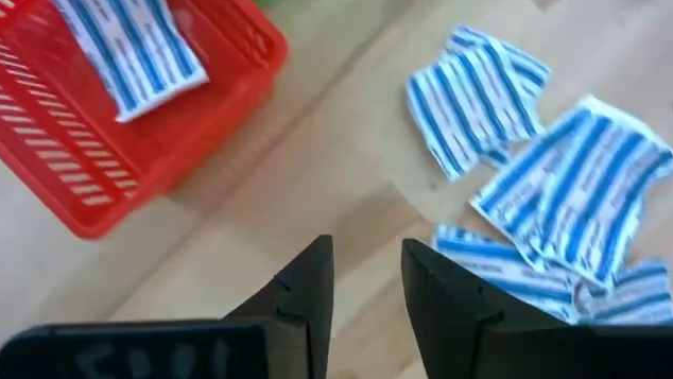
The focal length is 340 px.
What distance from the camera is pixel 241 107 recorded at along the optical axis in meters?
0.184

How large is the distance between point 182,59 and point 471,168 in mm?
168

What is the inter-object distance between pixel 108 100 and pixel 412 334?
0.698 feet

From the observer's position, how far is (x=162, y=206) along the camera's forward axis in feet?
0.632

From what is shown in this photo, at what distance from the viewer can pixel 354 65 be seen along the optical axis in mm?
191

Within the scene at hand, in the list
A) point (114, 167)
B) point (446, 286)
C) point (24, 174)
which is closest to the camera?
point (446, 286)

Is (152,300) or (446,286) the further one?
(152,300)

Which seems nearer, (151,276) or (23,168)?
(23,168)

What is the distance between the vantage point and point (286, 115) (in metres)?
0.191

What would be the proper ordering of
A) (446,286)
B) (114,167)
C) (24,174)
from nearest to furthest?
1. (446,286)
2. (24,174)
3. (114,167)

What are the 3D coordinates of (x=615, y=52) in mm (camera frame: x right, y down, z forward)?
(156, -76, 189)

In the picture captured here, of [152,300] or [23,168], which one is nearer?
[23,168]

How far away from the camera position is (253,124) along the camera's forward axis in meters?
0.192

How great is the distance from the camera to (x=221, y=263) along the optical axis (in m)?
0.192

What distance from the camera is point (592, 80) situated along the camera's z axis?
18.9 cm

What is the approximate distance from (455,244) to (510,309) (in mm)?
127

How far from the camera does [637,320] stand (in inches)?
7.36

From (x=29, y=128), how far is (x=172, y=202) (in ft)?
0.226

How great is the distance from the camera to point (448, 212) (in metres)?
0.191

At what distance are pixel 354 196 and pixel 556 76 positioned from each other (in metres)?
0.131

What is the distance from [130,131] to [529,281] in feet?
0.766

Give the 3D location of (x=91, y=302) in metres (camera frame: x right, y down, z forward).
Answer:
(-0.138, 0.064, 0.193)

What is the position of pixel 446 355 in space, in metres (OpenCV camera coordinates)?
(0.024, 0.036, 0.074)
